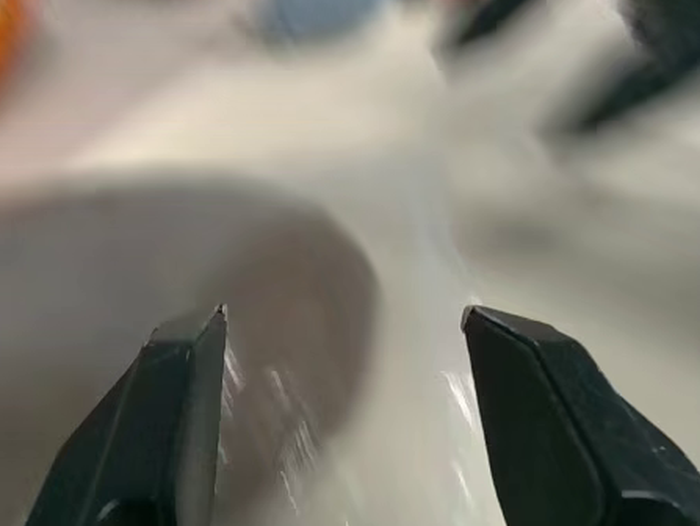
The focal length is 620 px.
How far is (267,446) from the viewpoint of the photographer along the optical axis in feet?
0.676

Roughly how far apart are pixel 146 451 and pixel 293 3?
39.2 centimetres

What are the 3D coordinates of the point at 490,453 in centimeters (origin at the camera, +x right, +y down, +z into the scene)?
(2.0, 2.8, 9.1)

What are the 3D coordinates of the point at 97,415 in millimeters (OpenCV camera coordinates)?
(-28, 17, 66)

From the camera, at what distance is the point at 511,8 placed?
272 mm

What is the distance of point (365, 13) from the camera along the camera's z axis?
1.374 feet

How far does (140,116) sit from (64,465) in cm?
35.5

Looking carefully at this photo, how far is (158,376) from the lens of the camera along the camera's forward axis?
69 mm

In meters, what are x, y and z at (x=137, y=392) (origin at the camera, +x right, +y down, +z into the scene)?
(-0.024, 0.015, 0.067)

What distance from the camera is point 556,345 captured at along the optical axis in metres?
0.080

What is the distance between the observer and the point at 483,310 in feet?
0.327

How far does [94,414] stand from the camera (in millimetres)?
66

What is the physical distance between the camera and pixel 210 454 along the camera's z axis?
3.04 inches

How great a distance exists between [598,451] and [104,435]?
0.052 meters

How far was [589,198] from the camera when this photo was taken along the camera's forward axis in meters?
0.306
